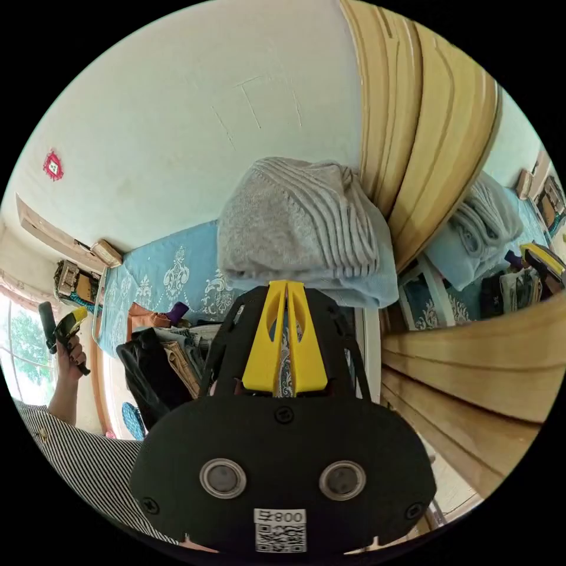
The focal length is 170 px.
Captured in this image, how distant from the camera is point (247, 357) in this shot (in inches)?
2.69

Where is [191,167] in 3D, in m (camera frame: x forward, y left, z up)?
(0.504, 0.381, 0.491)

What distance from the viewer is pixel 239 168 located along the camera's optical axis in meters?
0.532

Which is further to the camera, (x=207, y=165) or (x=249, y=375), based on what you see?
(x=207, y=165)

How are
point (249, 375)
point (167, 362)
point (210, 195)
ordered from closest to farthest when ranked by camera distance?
point (249, 375) < point (167, 362) < point (210, 195)

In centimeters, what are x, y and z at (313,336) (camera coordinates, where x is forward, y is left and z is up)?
(7.8, -1.4, -2.3)

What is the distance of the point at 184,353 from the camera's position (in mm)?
348

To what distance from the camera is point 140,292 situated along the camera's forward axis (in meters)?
0.824

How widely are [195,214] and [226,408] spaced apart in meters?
0.959

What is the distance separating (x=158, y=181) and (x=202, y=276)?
507 millimetres

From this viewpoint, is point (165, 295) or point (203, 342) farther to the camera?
point (165, 295)

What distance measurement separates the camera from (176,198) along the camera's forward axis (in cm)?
64.8

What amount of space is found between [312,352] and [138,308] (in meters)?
0.730

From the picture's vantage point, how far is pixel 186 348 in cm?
35.2

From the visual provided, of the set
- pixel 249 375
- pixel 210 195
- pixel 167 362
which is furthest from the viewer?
pixel 210 195

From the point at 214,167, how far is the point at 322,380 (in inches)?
29.50

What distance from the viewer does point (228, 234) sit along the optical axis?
193 mm

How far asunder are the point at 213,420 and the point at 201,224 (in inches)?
37.32

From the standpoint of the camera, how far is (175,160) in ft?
1.501

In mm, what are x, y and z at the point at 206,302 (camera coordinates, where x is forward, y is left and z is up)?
(620, 317, -54)

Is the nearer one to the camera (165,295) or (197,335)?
(197,335)

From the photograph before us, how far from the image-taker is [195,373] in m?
0.361
